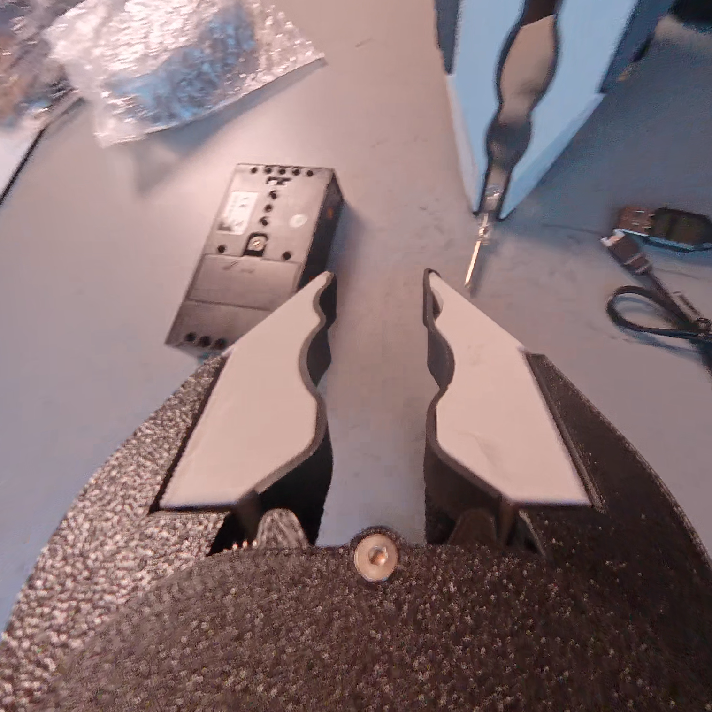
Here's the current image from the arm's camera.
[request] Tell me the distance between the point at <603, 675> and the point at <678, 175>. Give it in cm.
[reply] 23
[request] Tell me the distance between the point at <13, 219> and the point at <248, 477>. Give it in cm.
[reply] 30
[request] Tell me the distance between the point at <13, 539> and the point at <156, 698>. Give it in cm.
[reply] 21
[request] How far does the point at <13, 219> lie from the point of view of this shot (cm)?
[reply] 26
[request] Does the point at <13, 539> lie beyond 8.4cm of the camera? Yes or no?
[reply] Yes
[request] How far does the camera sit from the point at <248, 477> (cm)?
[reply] 7
